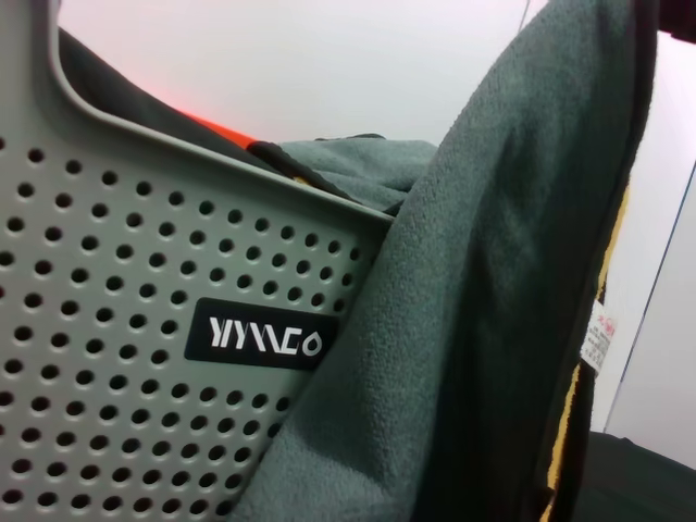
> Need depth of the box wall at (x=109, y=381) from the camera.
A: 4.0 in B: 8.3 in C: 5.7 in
B
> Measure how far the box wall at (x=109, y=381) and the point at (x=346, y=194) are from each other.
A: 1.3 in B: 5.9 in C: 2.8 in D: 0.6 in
B
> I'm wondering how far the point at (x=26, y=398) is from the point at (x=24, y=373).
0.3 in.
